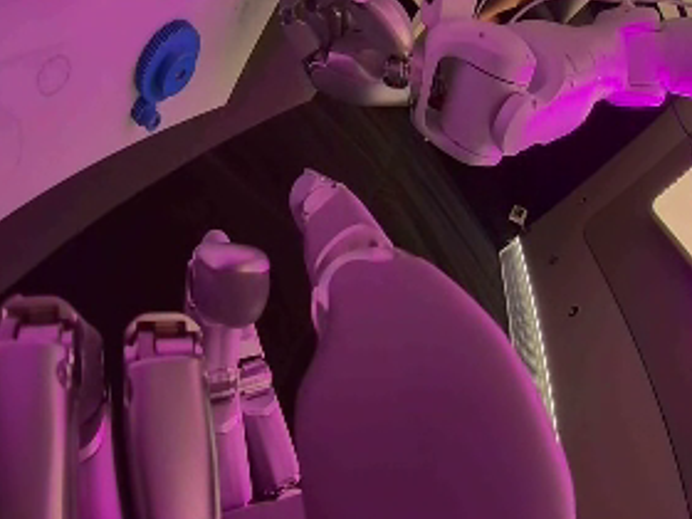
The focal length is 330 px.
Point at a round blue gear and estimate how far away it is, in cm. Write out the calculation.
Location: (166, 63)
Edge pixels: (149, 101), (187, 23)
Apparent size = √((187 - 149)² + (101 - 23)²) = 87 px
Physical size ≈ 5.7 cm
Distance = focal length · physical size / apparent size = 330 · 5.7 / 87 = 21.6 cm
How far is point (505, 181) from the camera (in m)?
2.386
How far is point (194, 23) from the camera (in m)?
0.226
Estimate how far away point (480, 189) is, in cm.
246.0
